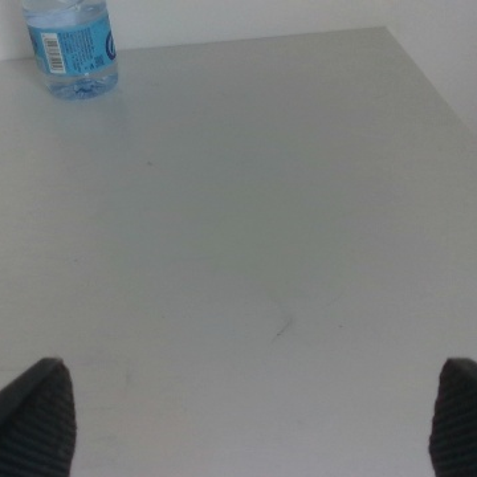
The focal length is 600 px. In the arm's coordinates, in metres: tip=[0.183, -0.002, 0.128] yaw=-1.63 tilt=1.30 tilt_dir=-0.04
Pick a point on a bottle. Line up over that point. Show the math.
Bottle: pixel (66, 21)
Going straight down, the gripper lands: below the picture
Error right in the picture ≈ -0.140 m
Error up in the picture ≈ 0.415 m
Picture right, in the arm's axes = (cos(yaw), sin(yaw)) = (cos(-1.63), sin(-1.63)) = (-0.059, -0.998)
Picture up, in the arm's axes = (-sin(yaw), cos(yaw)) = (0.998, -0.059)
Move = error right · picture right + error up · picture up = -0.140 · (-0.059, -0.998) + 0.415 · (0.998, -0.059) = (0.422, 0.115) m
Goal = tip + move = (0.183, -0.002) + (0.422, 0.115) = (0.605, 0.113) m
Length of the move = √(0.422² + 0.115²) = 0.437 m
Already lined up (within 0.02 m)? 0.437 ≥ 0.02, so no
